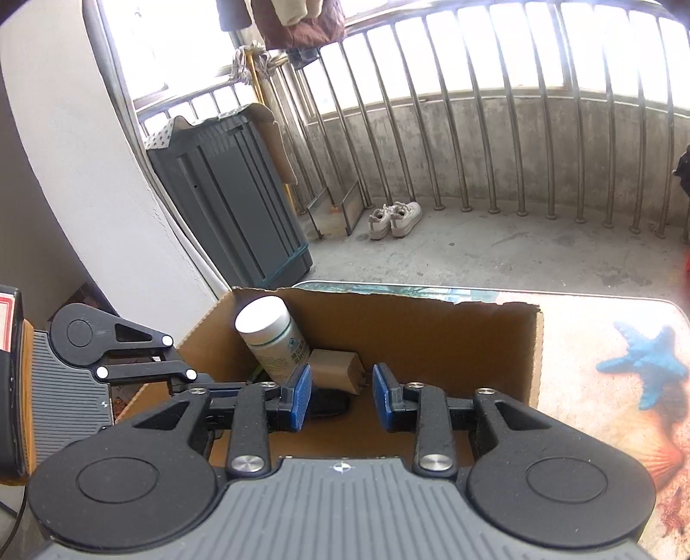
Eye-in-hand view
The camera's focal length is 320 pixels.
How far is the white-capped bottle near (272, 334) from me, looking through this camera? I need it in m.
0.271 meters
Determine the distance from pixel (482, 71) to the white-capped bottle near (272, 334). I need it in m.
1.481 meters
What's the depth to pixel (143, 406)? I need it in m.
0.244 meters
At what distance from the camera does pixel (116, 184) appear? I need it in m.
0.658 meters
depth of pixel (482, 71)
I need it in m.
1.093 meters
